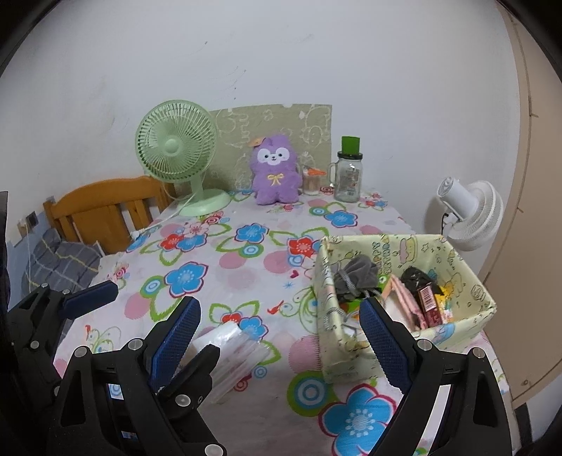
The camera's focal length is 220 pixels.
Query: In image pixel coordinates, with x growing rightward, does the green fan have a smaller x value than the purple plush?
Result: yes
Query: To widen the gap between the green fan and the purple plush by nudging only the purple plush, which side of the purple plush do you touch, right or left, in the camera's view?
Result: left
